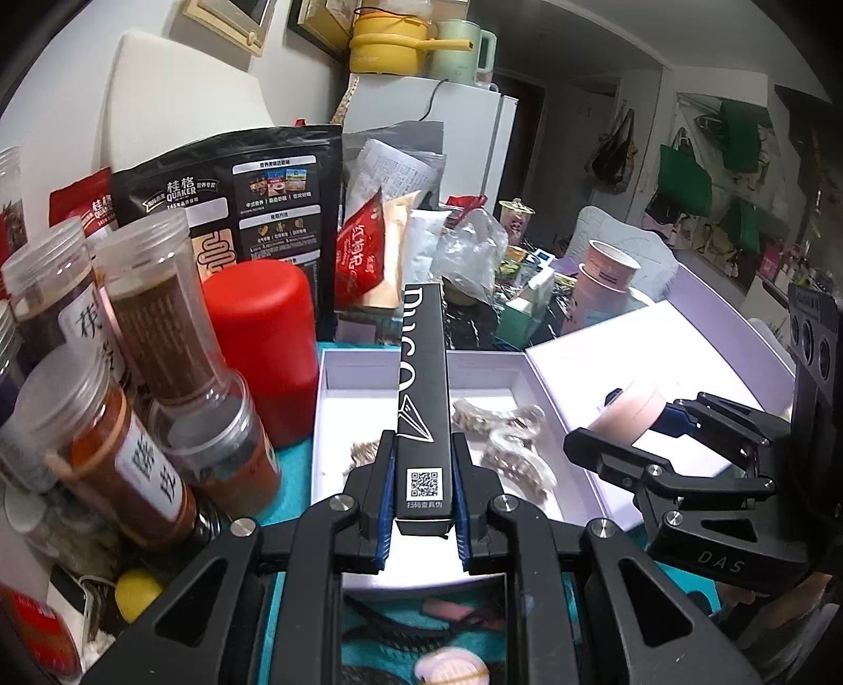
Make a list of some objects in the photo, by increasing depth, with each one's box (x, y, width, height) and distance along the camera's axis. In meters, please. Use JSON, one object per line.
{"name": "clear plastic spice jar", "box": [95, 209, 132, 198], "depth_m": 0.111}
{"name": "clear plastic spice jar", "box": [149, 372, 132, 147], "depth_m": 0.167}
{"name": "red plastic canister", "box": [203, 259, 115, 188], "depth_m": 0.202}
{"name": "black food pouch", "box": [111, 125, 231, 215], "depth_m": 0.261}
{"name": "white open gift box", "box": [311, 348, 294, 243], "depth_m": 0.343}
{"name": "red snack packet", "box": [335, 189, 50, 120], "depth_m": 0.362}
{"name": "white refrigerator", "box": [344, 74, 173, 138], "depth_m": 0.769}

